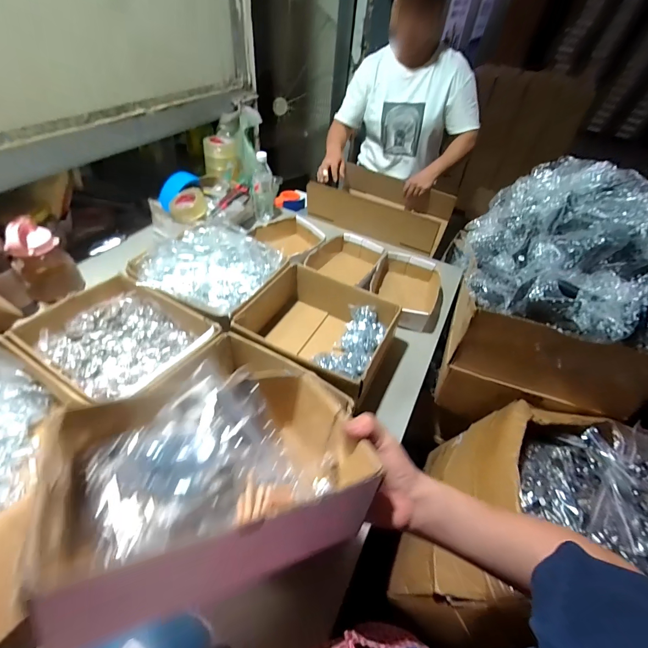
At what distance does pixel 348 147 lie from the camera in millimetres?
2212

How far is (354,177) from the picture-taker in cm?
183.0

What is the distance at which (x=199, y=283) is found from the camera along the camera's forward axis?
2.572 ft

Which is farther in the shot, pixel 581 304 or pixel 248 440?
pixel 581 304

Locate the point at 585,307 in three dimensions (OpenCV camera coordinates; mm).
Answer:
(430, -27, 555)

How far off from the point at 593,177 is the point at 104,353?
3.342 ft

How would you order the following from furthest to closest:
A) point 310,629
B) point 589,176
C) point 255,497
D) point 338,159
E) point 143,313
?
point 338,159 → point 143,313 → point 589,176 → point 310,629 → point 255,497

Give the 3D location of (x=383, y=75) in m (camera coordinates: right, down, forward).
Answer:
(0.217, -0.911, 1.249)

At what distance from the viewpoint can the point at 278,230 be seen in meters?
1.14

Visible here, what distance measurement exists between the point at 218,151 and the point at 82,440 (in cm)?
113.7

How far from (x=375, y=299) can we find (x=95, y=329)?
62.7 centimetres

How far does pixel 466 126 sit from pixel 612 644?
57.60 inches

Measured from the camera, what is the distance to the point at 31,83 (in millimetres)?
729

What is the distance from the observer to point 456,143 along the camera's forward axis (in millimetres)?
1303

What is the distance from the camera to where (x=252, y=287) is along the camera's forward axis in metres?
0.82

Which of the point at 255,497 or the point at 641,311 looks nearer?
the point at 255,497

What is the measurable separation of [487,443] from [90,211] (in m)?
1.27

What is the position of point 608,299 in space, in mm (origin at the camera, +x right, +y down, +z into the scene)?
(457, -39, 541)

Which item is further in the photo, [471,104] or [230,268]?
[471,104]

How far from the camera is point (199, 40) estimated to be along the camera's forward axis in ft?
3.31

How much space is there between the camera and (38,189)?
91.9 cm

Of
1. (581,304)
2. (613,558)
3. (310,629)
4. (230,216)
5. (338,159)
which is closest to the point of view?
(613,558)

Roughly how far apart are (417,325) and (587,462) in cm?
43.5
